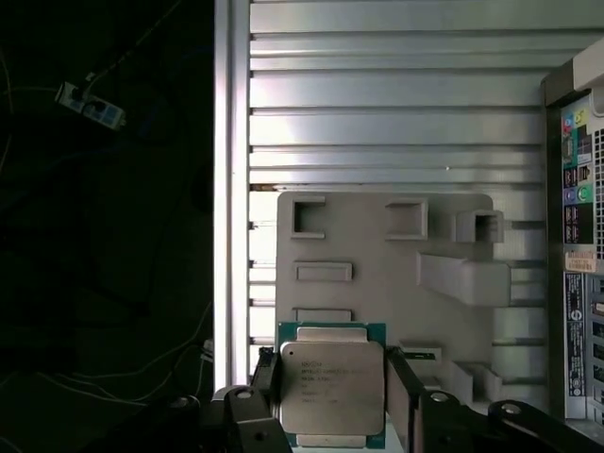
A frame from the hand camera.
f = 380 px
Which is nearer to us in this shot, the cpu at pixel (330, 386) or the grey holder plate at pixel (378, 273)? It looks like the cpu is nearer.
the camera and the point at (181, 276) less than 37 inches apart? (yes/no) no
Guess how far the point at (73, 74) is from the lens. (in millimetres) Close to 1236 millimetres.
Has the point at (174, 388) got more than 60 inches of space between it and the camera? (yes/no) no
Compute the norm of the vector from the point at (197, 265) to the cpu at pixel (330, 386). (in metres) About 1.130 metres.
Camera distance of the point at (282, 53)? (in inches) Approximately 15.4 inches.
